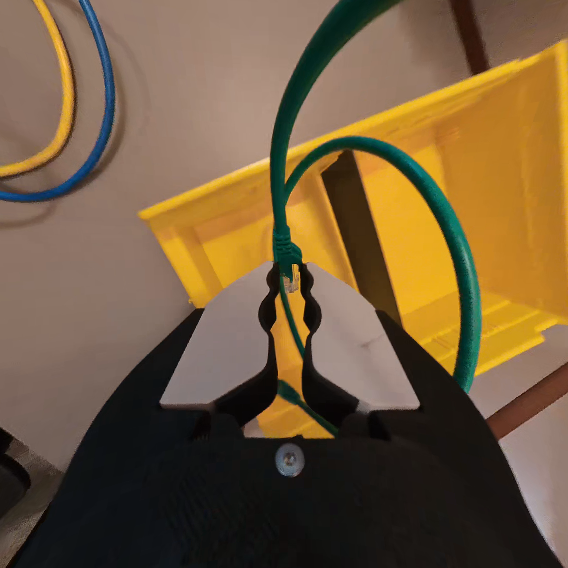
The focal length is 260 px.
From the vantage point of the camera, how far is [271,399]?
77 millimetres

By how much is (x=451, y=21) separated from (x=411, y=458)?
1.175ft

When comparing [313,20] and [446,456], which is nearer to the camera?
[446,456]

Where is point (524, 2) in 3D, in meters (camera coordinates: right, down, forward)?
(0.232, -0.270, 0.237)

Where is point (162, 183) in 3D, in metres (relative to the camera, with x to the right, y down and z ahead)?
(-0.107, -0.089, 0.230)

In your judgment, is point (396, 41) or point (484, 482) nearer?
point (484, 482)

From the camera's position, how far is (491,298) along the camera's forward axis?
10.64 inches

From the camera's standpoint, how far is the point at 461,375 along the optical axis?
0.265ft

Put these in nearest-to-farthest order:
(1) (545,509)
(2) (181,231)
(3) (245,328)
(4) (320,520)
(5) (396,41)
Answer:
1. (4) (320,520)
2. (3) (245,328)
3. (2) (181,231)
4. (5) (396,41)
5. (1) (545,509)

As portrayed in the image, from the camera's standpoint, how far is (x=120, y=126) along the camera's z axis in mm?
215

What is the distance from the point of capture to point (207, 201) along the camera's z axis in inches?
6.51

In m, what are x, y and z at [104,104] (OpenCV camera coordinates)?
(-0.145, -0.145, 0.209)

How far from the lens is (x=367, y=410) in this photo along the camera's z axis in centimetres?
6.3

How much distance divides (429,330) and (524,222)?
0.413 ft

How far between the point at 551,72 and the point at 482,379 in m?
0.346

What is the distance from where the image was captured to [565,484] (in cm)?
42.3

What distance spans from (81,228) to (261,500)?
267 mm

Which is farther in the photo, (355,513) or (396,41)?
(396,41)

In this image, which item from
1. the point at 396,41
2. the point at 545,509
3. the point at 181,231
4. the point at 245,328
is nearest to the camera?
the point at 245,328

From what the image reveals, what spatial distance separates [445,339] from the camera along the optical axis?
246 millimetres

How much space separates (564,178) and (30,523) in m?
1.831

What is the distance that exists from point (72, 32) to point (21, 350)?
271mm

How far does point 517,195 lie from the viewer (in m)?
0.211
